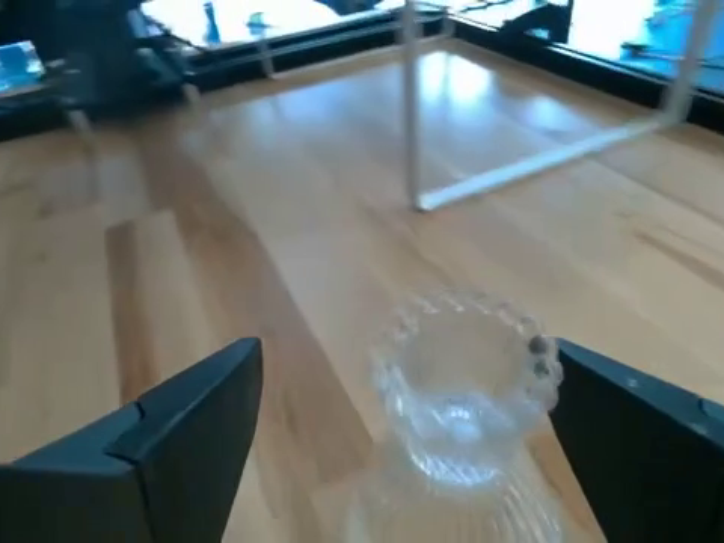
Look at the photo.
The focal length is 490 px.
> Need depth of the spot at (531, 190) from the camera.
Estimated at 305 millimetres.
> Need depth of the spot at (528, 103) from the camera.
Estimated at 410 millimetres.
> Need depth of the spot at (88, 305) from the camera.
Estimated at 262 millimetres.
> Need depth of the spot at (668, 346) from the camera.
Estimated at 203 millimetres.
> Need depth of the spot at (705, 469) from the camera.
Estimated at 62 millimetres.
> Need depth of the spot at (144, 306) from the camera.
Estimated at 257 millimetres.
